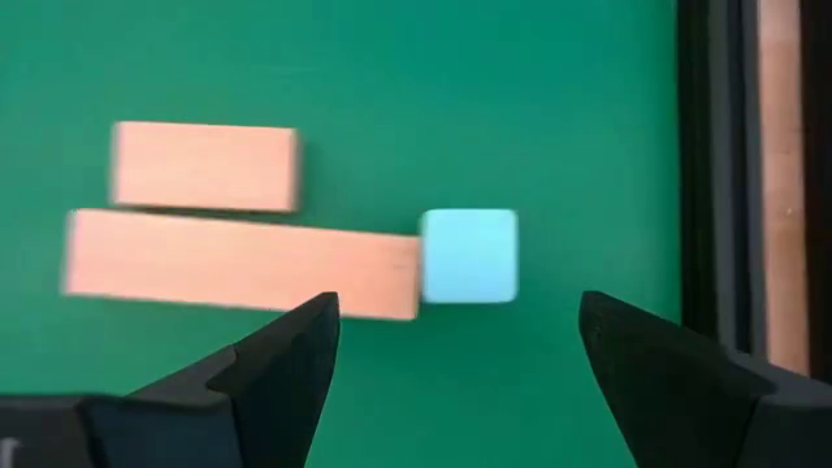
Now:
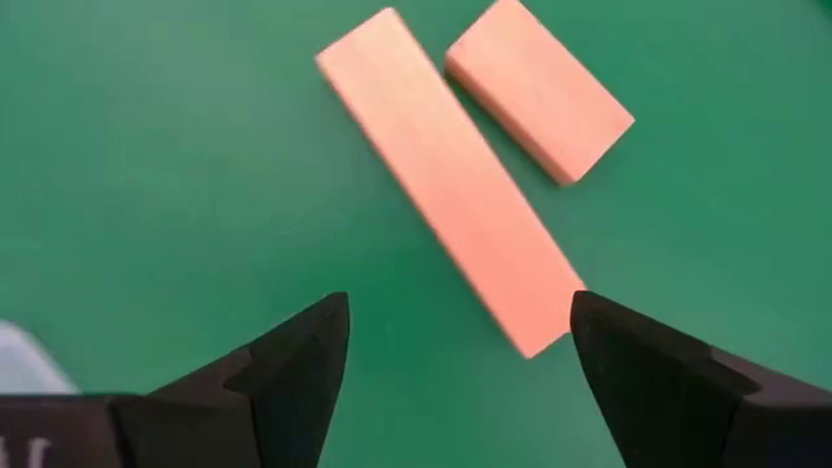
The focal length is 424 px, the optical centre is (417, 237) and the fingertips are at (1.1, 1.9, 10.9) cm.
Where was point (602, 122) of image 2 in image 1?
[268, 154]
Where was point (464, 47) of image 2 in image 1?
[128, 189]
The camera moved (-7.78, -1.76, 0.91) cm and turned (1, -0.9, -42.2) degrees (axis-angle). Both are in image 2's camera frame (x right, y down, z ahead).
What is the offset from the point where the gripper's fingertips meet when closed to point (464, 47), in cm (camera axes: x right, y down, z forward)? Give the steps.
Same point in image 1: (128, 189)
Lens distortion: small
Without the rotation = (128, 189) rotated by (-1, 0.9, 42.2) degrees = (241, 20)
Parallax in x = 241 − 464 = -223 px
Pixels from centre = 241 − 417 = -176 px
Depth = (focal length × move right − pixels from centre × move ahead) ÷ parallax = (424 × (-7.78) − (-176) × 0.91) ÷ (-223) = (-3298.72 − (-160.16)) ÷ (-223) = -3138.56 ÷ (-223) = 14.1 cm
Right of the camera = (x − centre x) × depth ÷ focal length = (464 − 417) × 14.1 ÷ 424 = 1.6 cm
Down from the camera = (y − centre y) × depth ÷ focal length = (47 − 237) × 14.1 ÷ 424 = -6.3 cm
From the fingertips = (right, down, depth) − fingertips = (1.6, -6.3, 14.1) − (1.1, 1.9, 10.9) = (0.5, -8.2, 3.2) cm
Would closing now pinch that exact spot? no
